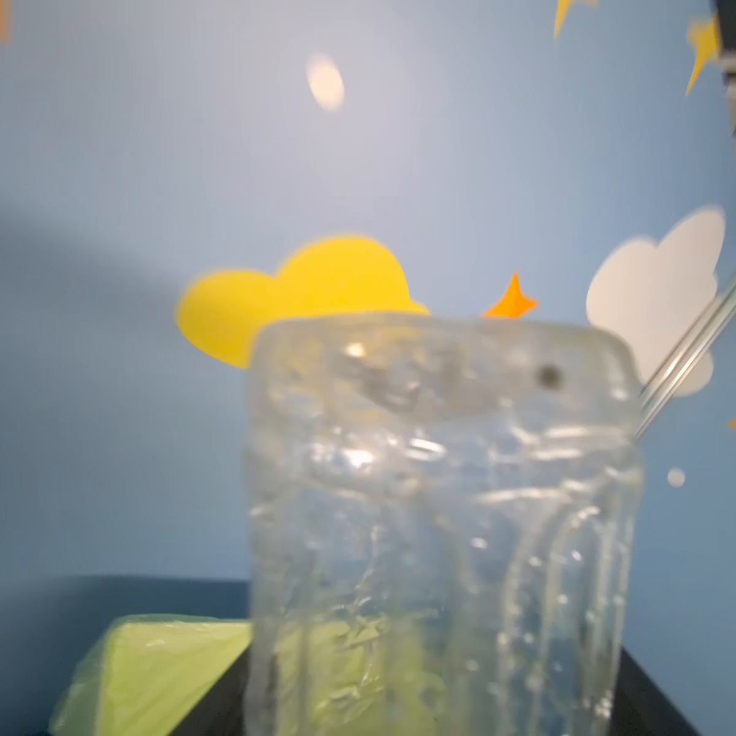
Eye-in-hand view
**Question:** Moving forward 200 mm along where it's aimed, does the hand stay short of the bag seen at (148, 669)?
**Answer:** no

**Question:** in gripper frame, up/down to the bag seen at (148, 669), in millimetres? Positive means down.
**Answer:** 197

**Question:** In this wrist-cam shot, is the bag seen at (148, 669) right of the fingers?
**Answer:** no

